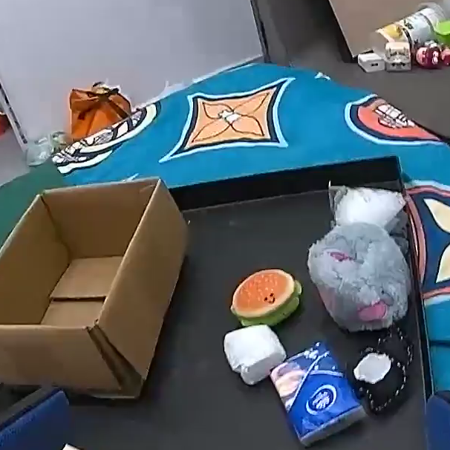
The way the shallow black tray located at (194, 417) must go, vertically in the frame, to land at the cardboard box located at (70, 303) is up.
To place the grey plush toy at the shallow black tray located at (194, 417), the robot would have to move it horizontally to the left in the image.
The vertical direction in the picture that takes the grey plush toy to the shallow black tray located at (194, 417) is down.
